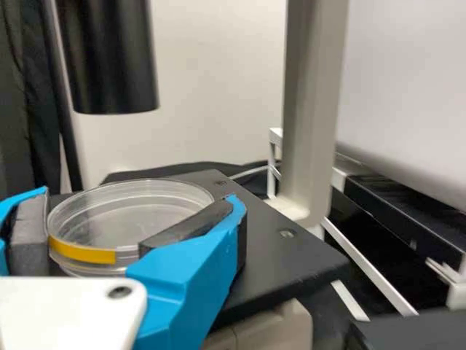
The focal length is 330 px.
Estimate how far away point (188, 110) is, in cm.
93.3
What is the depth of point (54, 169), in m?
0.855
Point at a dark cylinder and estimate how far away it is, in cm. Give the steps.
Pixel: (105, 33)
Edge pixels: (65, 59), (151, 50)
Size in pixels = √((151 − 65)² + (59 − 50)²) = 86 px
Physical size ≈ 4.1 cm
Depth = focal length × physical size ÷ size in pixels = 330 × 4.1 ÷ 86 = 15.7 cm
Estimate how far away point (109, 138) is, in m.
0.919
